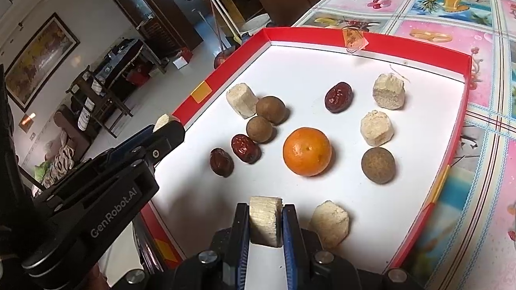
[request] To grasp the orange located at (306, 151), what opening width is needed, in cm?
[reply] 3.3
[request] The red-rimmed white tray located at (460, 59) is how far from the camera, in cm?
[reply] 13.8
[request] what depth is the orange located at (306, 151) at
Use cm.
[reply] 15.0
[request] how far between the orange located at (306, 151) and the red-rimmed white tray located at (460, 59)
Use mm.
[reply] 152
